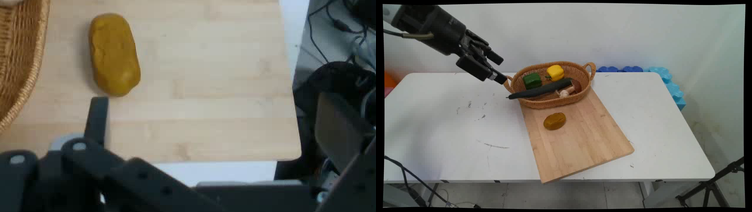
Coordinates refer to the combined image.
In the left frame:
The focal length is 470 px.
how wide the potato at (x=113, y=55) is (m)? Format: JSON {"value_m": 0.049}
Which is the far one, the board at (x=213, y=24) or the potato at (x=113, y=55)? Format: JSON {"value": "board"}
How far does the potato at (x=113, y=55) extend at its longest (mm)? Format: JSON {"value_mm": 93}
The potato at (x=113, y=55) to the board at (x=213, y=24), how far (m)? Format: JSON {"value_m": 0.144}
